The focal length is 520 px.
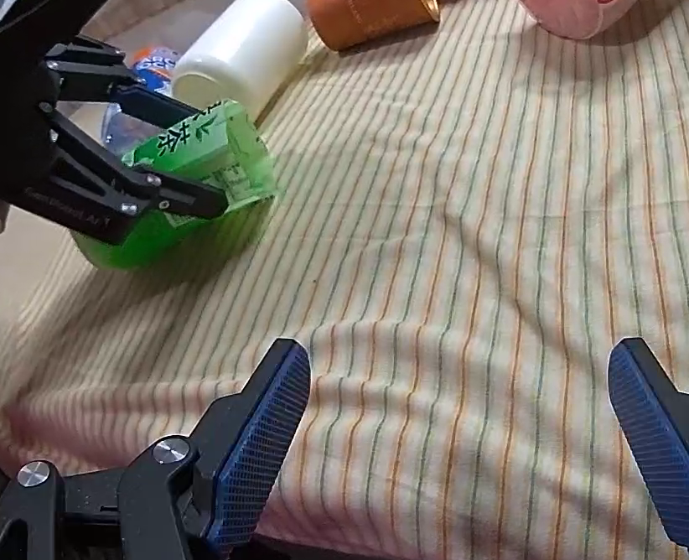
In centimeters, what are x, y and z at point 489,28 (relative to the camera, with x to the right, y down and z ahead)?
(9.6, -17.4, 31.4)

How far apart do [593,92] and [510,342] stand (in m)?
0.150

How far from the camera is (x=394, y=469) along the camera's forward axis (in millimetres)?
166

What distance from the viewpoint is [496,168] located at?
0.228m

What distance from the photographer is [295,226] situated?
0.870 feet

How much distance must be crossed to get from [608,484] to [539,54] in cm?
24.7

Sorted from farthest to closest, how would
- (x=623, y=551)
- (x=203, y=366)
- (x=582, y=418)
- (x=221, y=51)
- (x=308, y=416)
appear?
(x=221, y=51)
(x=203, y=366)
(x=308, y=416)
(x=582, y=418)
(x=623, y=551)

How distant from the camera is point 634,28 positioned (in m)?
0.244

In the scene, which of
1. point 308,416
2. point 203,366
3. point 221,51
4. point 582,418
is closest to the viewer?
point 582,418

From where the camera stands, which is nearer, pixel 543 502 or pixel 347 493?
pixel 543 502

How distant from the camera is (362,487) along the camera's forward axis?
0.552ft

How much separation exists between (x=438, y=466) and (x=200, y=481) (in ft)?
0.335

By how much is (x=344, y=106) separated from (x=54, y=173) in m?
0.196

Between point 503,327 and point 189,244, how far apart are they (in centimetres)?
19.5

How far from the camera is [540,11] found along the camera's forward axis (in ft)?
0.897

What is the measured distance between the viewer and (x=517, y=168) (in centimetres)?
22.2

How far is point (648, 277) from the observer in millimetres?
162

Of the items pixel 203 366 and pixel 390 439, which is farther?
pixel 203 366

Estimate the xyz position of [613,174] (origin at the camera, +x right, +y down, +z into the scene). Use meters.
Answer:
(0.114, -0.044, 0.193)

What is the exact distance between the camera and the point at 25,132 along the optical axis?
0.170m

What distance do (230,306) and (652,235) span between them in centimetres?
19.3

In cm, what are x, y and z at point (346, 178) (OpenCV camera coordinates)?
(0.1, -5.4, 27.1)

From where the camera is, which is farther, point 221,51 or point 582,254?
point 221,51
